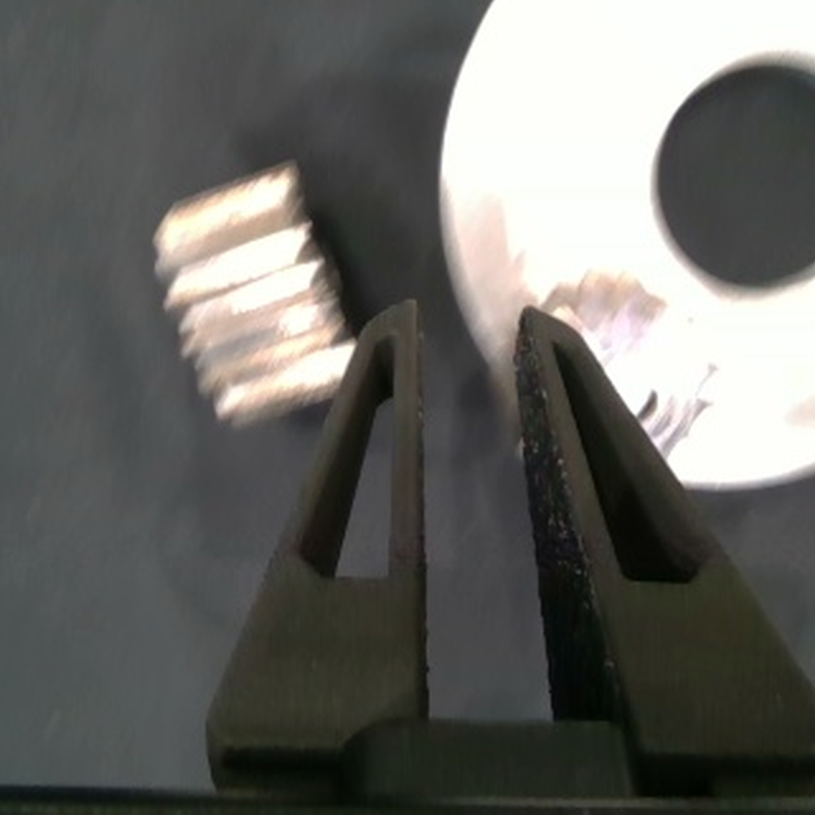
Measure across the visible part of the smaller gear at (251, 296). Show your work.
Physical span ≈ 4.7 cm
Endpoints: (212, 190), (294, 409)
Span in the image = √((294 - 212)² + (409 - 190)²) = 234 px
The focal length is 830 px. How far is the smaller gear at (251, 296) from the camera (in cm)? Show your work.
Distance from the camera = focal length · physical span / span in the image = 830 · 4.7 / 234 = 16.7 cm
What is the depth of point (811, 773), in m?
0.064
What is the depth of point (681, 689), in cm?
6.7
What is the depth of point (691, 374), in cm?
18.4
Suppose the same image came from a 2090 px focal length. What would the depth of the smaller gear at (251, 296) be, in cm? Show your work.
Distance from the camera = focal length · physical span / span in the image = 2090 · 4.7 / 234 = 42.0 cm
